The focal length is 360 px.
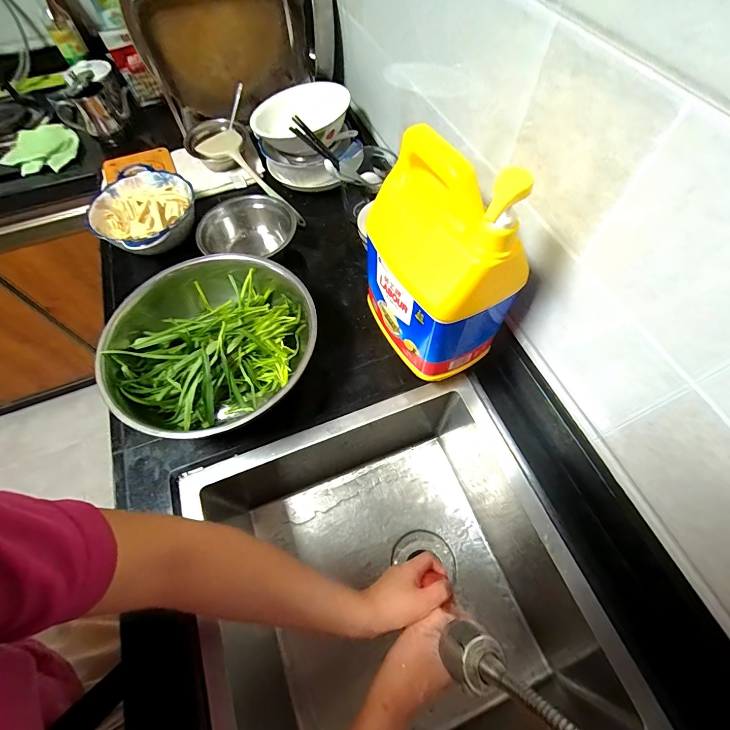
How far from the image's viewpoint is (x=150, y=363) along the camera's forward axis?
1.751ft

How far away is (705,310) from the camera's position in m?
0.28

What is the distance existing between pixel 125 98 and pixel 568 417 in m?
1.15

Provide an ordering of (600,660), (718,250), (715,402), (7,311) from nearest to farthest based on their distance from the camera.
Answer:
(718,250) → (715,402) → (600,660) → (7,311)

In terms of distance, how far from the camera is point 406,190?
16.09 inches

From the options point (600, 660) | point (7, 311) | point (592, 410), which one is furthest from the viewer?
point (7, 311)

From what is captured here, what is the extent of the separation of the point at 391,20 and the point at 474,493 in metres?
0.90

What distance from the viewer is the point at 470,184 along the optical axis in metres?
0.34

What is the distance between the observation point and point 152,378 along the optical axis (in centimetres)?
52.1

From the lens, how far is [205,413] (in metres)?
0.51

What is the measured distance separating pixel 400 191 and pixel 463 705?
2.356 feet

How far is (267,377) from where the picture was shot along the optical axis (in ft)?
1.77

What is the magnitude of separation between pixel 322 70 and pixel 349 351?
601mm

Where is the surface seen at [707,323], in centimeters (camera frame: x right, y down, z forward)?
(26.4, -3.2, 27.8)

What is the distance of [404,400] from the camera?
1.791ft

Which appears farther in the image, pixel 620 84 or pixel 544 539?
pixel 544 539

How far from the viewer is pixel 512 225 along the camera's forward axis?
31.5cm

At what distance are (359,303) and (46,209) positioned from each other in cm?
84.5

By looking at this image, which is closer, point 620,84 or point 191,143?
point 620,84

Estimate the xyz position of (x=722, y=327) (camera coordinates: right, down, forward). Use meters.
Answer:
(0.266, -0.028, 0.268)

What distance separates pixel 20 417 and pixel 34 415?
0.04m

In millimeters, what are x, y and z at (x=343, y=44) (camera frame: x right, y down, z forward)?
(-43, -632, 712)

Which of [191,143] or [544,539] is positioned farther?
[191,143]
